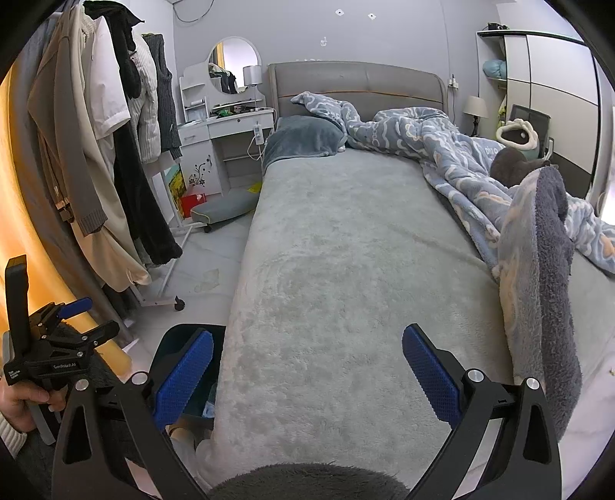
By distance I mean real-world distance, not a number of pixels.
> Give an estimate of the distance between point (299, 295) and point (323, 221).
0.222 meters
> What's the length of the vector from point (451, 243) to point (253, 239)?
0.421 meters
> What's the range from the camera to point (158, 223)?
0.639 meters
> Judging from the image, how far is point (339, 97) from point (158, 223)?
1.552 meters
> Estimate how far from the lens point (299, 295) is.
0.341 meters
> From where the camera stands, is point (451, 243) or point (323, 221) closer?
point (451, 243)
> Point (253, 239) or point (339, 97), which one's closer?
point (253, 239)
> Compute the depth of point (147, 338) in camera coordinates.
0.777 meters
